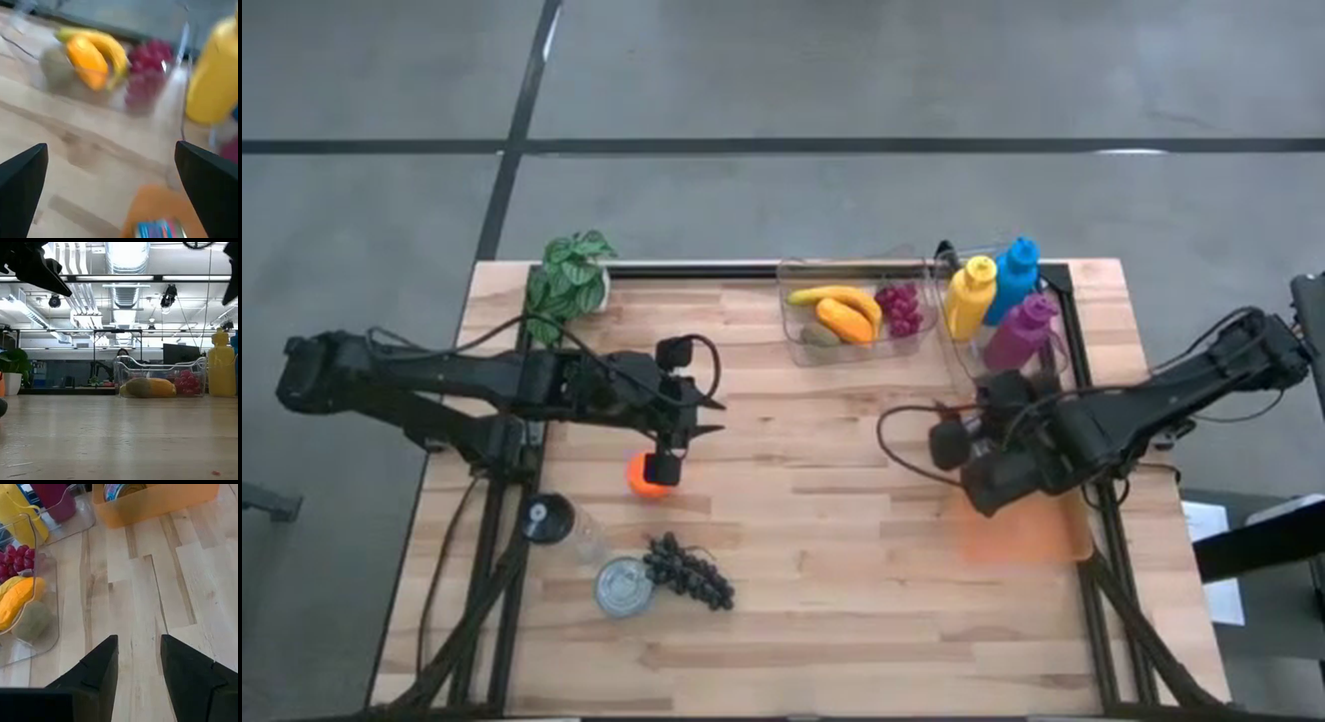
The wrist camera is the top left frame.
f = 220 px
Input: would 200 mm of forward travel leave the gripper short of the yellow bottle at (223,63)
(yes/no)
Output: no
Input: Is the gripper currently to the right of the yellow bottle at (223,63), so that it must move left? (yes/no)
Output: no
